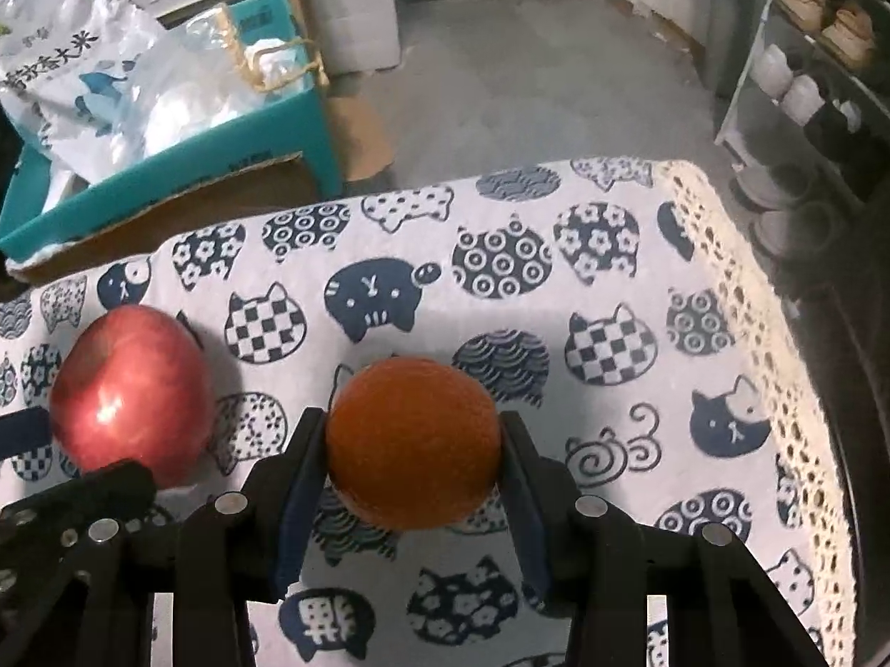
Suppose the frame were flipped horizontally; would the red apple then be leftward of the orange seen at (413, 428)?
Answer:
No
Working left-to-right across the frame, which of the orange seen at (413, 428) and the red apple gets handled last, the red apple or the orange seen at (413, 428)?
Answer:
The orange
